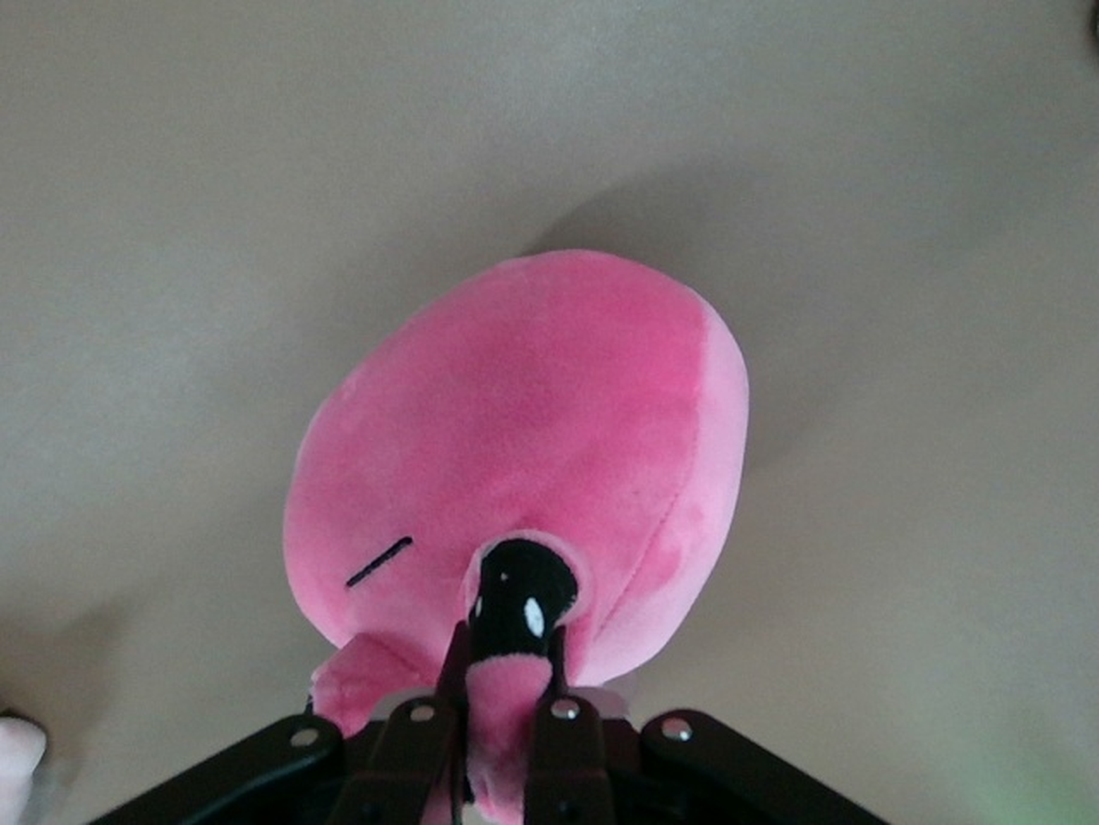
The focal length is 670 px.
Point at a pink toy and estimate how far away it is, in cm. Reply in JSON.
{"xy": [521, 471], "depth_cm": 17.1}
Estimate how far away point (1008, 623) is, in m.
0.371
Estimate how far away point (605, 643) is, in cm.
17.9
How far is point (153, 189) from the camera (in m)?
0.292
